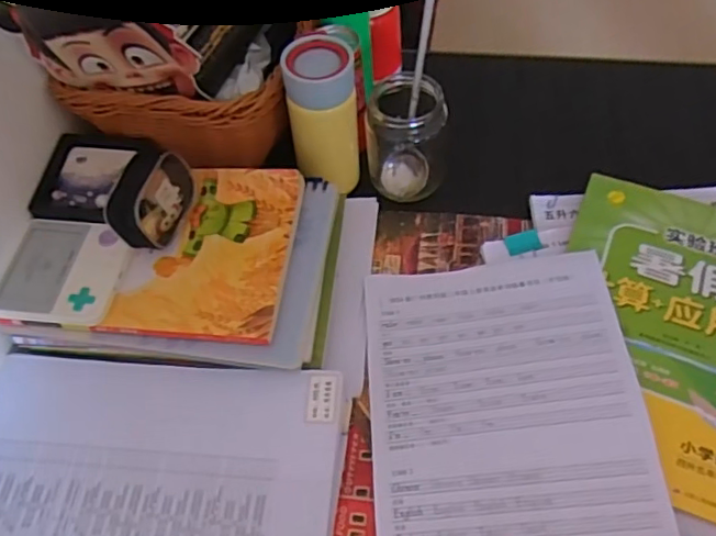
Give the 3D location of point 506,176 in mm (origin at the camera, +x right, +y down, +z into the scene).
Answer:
(156, -96, 670)

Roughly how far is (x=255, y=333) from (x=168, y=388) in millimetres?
141

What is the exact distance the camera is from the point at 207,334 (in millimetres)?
507

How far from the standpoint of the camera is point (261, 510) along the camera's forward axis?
1.555ft

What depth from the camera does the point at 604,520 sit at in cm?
44.9

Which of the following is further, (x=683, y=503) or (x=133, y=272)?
(x=133, y=272)

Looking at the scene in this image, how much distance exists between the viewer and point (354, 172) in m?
0.639

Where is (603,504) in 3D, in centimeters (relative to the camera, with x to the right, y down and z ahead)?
(17.4, 16.8, 45.3)

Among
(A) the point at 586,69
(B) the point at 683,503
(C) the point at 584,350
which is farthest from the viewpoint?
(A) the point at 586,69

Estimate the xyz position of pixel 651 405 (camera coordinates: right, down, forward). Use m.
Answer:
(0.225, 0.106, 0.489)

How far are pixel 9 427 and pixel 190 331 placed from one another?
0.585ft

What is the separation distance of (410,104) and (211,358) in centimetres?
29.4

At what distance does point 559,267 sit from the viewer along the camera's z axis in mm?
567

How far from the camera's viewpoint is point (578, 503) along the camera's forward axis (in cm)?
45.5

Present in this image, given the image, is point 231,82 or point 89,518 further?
point 231,82

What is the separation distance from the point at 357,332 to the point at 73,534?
26.8 cm

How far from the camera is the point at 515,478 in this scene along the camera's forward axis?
0.469 meters

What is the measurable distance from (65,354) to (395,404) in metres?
0.289

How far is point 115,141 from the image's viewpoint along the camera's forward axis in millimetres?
619

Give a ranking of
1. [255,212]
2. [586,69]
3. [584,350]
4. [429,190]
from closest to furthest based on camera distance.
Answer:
1. [584,350]
2. [255,212]
3. [429,190]
4. [586,69]

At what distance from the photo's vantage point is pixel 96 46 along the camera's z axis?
51.2 centimetres

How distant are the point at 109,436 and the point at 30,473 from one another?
0.074m

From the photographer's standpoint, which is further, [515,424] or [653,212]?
[653,212]
